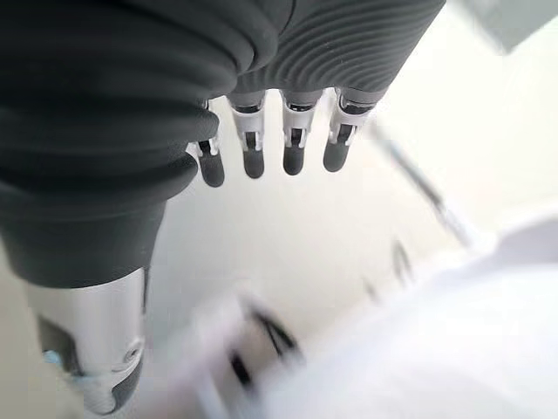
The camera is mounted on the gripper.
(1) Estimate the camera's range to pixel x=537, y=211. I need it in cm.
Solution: That's 48.5cm.
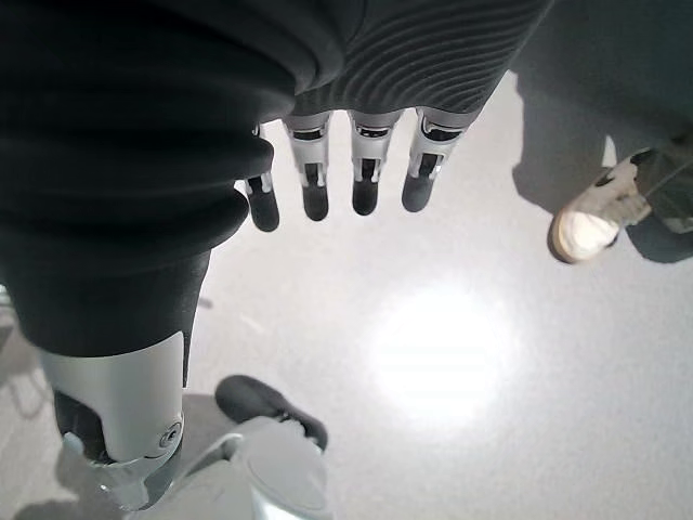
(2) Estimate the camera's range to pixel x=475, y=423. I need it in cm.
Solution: That's 54.9cm.
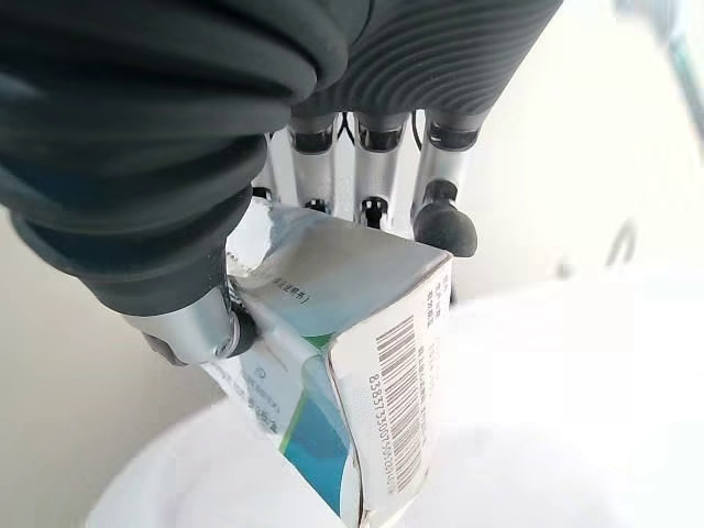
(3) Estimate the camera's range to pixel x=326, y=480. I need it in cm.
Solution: That's 8.7cm.
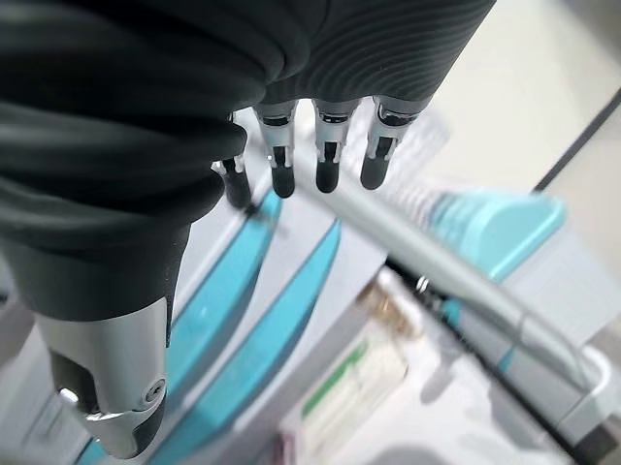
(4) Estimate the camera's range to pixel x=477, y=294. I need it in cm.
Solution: That's 39.6cm.
